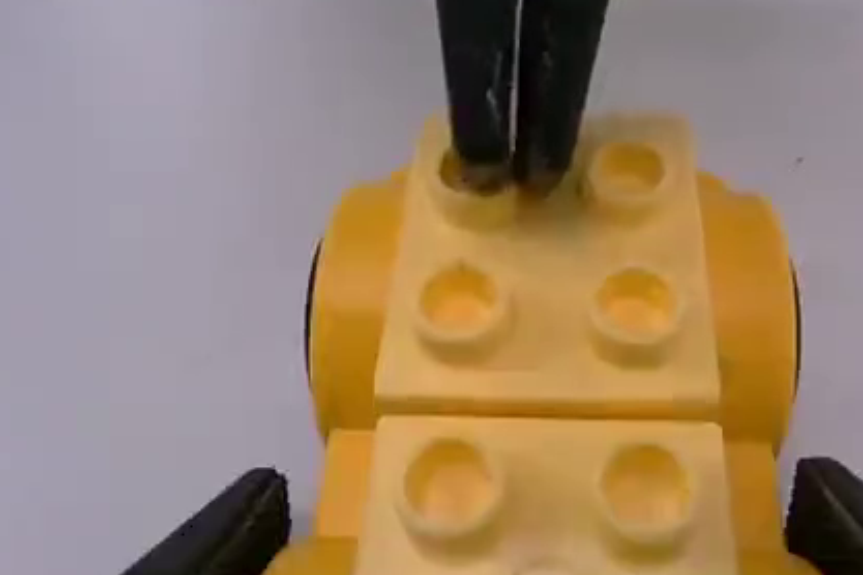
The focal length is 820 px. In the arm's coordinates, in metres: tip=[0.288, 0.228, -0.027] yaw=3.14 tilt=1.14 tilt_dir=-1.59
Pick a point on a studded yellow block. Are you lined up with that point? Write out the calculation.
Studded yellow block: pixel (543, 557)
Going straight down, the gripper lands at: (548, 511)
Offset right in the image ≈ -0.001 m
Offset up in the image ≈ -0.013 m
Image right, in the arm's axes = (cos(yaw), sin(yaw)) = (cos(3.14), sin(3.14)) = (-1.000, 0.002)
Image up, in the arm's axes = (-sin(yaw), cos(yaw)) = (-0.002, -1.000)
Move = offset right * image right + offset up * image up = -0.001 * (-1.000, 0.002) + (-0.013) * (-0.002, -1.000) = (0.001, 0.013) m
Goal = tip + move = (0.288, 0.228) + (0.001, 0.013) = (0.289, 0.241) m
Distance to move = sqrt(0.001^2 + 0.013^2) = 0.013 m
Lined up (within 0.02 m)? 0.013 < 0.02, so yes
